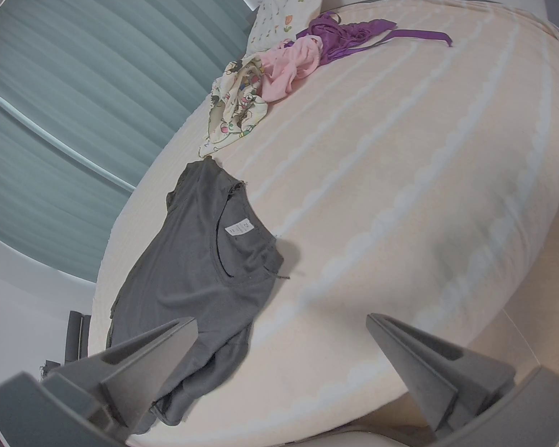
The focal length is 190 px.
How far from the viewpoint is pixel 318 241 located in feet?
0.559

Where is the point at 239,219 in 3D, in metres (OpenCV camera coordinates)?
(-0.053, -0.005, 0.248)

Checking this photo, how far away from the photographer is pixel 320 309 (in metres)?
0.142

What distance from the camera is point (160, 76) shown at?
1016 millimetres

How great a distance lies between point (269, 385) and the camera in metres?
0.132

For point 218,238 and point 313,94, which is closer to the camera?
point 218,238

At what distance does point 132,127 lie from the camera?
1137mm

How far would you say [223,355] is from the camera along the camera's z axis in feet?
0.538

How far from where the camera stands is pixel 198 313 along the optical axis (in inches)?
8.27

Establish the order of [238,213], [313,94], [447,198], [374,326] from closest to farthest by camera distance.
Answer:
[374,326], [447,198], [238,213], [313,94]

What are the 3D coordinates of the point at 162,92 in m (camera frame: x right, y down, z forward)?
(-0.890, -1.006, 1.100)

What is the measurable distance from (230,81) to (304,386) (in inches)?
18.20

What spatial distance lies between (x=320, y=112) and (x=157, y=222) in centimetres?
48.5

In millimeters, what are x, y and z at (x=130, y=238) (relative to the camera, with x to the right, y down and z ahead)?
(-600, 58, 623)

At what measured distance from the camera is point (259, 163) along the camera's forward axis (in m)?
0.287

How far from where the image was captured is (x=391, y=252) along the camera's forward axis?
0.129 m

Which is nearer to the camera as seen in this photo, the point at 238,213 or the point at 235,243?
the point at 235,243

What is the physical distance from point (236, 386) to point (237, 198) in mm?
237

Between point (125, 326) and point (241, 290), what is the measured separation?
1.356ft

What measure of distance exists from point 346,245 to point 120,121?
70.06 inches

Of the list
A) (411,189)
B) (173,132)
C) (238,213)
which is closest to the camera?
(411,189)

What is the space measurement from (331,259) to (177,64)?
170.0 centimetres

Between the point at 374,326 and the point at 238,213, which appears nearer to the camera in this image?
the point at 374,326
